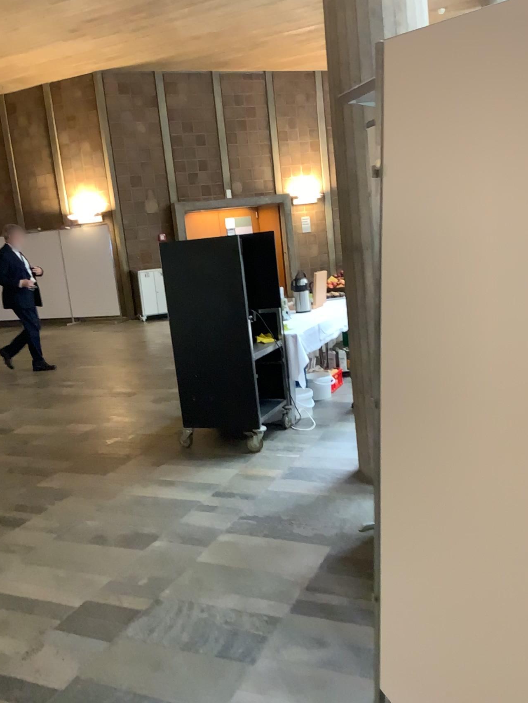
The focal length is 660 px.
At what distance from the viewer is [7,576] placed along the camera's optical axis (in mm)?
3209

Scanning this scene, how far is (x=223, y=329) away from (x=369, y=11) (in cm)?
214

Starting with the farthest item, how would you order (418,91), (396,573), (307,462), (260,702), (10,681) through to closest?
1. (307,462)
2. (10,681)
3. (260,702)
4. (396,573)
5. (418,91)

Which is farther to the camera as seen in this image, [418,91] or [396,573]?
[396,573]

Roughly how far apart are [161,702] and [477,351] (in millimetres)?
1658

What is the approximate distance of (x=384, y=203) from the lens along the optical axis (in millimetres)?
1572

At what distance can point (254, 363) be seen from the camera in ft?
15.9

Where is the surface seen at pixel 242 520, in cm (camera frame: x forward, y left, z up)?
(355, 12, -91)

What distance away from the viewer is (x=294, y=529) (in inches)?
133

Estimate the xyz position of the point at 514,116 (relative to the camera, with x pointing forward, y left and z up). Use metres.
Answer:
(1.18, -0.45, 0.42)

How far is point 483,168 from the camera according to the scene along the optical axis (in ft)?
4.15

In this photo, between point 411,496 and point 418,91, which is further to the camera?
point 411,496

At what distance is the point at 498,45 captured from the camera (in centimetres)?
118

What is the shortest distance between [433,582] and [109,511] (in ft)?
8.50

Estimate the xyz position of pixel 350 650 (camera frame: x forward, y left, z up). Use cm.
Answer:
(239, -31, -108)

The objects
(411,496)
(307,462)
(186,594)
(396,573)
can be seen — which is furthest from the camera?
(307,462)

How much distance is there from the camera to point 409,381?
5.26 ft

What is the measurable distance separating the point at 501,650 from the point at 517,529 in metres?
0.30

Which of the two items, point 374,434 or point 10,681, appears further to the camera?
point 374,434

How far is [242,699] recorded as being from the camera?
220 cm

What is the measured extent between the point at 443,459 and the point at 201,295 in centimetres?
318

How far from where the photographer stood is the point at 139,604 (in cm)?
284

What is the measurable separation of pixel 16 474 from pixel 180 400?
125 cm
